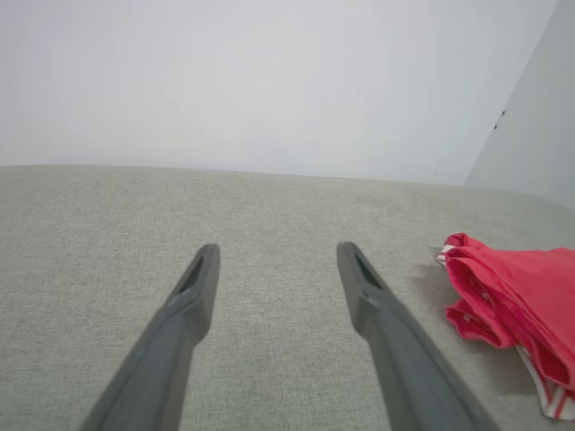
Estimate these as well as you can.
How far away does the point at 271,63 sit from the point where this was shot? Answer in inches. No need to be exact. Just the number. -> 21
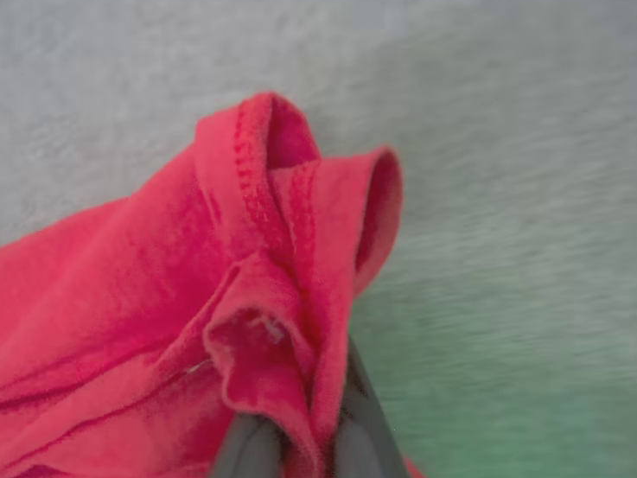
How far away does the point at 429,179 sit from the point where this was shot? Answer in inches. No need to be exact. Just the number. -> 5
